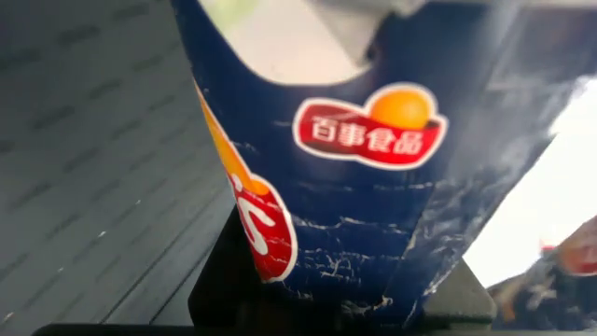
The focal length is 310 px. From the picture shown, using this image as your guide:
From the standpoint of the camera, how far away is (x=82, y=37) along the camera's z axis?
0.379 ft

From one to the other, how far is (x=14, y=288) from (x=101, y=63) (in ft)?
0.34

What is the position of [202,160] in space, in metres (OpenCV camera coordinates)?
(-0.070, -0.008, 0.223)

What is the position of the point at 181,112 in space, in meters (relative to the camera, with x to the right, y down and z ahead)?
(-0.070, -0.035, 0.183)

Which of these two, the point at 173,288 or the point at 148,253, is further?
the point at 173,288

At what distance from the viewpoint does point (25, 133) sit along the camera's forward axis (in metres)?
0.11

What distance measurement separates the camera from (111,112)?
0.459ft

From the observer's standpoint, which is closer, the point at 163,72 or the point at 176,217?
the point at 163,72

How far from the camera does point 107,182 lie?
0.15 m

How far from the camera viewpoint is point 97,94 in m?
0.13

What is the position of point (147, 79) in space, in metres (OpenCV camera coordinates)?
(-0.075, -0.045, 0.151)

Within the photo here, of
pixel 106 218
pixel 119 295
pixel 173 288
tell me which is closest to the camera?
pixel 106 218

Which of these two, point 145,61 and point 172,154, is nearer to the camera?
point 145,61

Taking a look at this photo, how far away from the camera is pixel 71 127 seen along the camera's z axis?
0.13 meters

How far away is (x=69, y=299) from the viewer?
160mm

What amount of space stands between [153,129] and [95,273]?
8.8 cm

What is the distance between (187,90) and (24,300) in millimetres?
129

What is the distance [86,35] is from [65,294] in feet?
0.42

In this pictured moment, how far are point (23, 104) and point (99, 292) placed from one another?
120mm

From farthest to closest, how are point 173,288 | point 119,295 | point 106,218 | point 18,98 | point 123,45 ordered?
point 173,288, point 119,295, point 106,218, point 123,45, point 18,98

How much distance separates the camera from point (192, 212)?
0.24 metres

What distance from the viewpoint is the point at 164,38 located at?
150 mm
